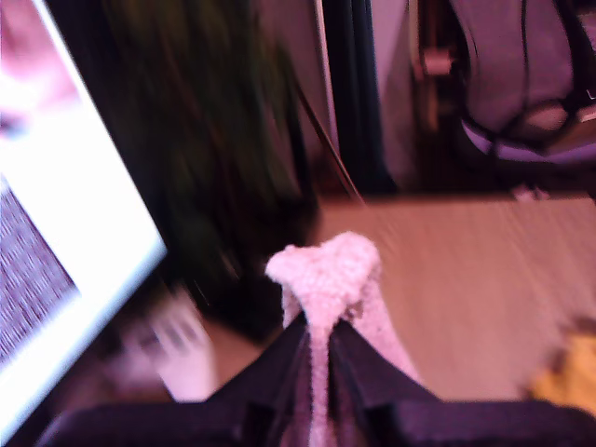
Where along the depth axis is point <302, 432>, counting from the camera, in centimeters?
10.2 centimeters
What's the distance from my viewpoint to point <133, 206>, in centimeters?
38.6 centimeters
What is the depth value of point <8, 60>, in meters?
0.287 meters
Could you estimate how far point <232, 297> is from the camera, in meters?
0.497 meters
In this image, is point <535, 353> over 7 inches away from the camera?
yes
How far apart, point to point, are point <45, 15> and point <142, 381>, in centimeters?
31.1 centimeters
